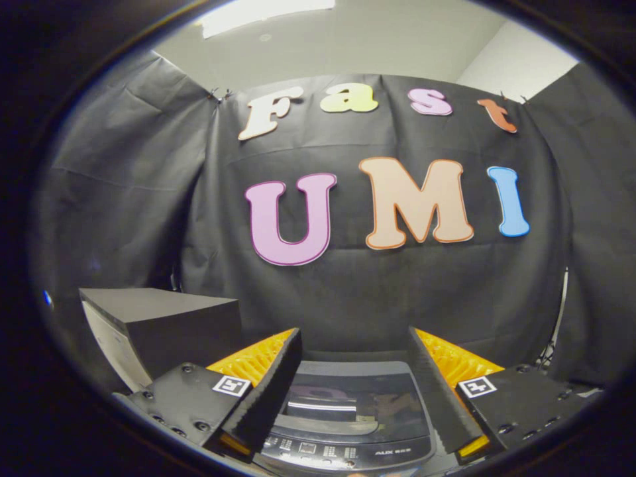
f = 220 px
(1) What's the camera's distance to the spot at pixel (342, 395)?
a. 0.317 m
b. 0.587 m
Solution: a.
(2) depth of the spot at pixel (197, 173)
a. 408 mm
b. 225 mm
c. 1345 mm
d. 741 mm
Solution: d.
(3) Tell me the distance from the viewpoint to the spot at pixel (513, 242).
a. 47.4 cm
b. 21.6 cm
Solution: a.
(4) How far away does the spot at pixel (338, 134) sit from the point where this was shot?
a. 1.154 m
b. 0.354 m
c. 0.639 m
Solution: c.
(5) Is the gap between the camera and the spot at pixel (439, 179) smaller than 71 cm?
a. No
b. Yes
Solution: b.
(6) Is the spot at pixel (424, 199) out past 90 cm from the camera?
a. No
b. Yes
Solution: a.
